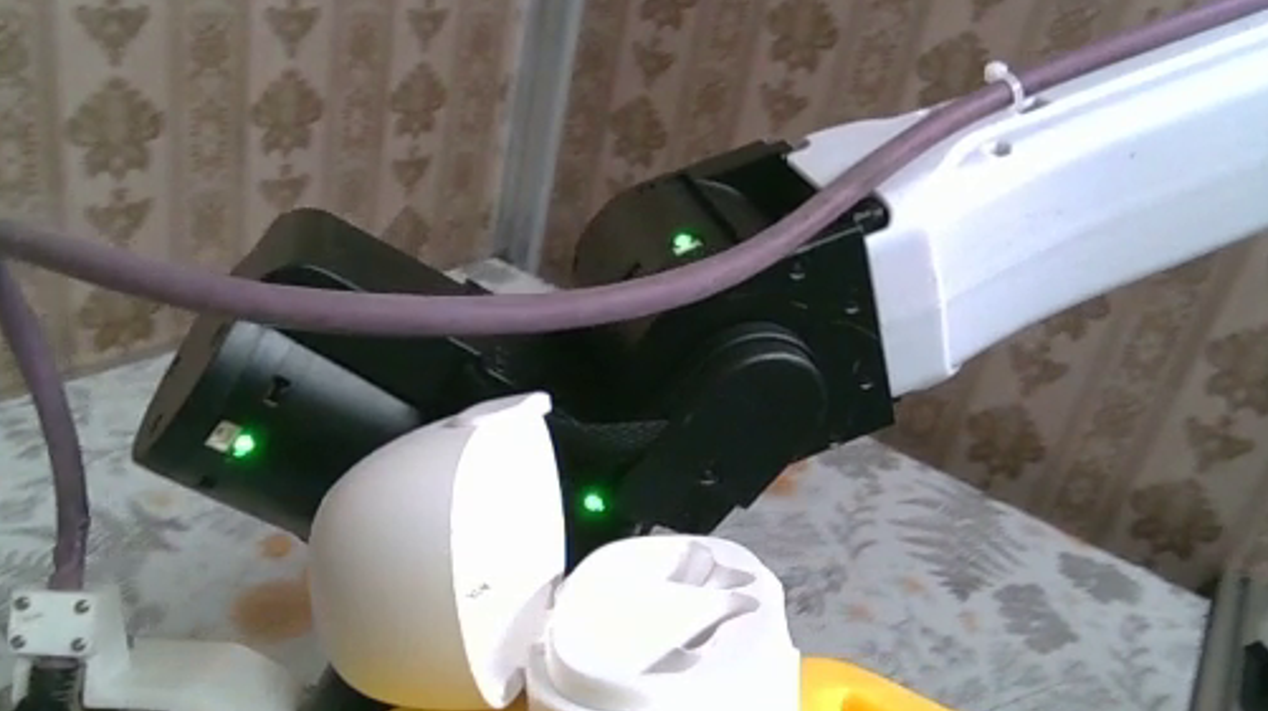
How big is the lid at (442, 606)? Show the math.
True span: about 2.1 cm
Opposite edges: (422, 429), (455, 710)
Span in pixels = sqrt((455 - 422)^2 + (710 - 429)^2) = 283 px
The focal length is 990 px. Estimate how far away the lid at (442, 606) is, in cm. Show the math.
Distance = focal length * true span / span in pixels = 990 * 2.1 / 283 = 7.3 cm
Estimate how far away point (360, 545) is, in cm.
7.1
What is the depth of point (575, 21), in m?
0.963
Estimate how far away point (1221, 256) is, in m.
0.710
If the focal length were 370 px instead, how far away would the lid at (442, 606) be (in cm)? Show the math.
Distance = focal length * true span / span in pixels = 370 * 2.1 / 283 = 2.7 cm
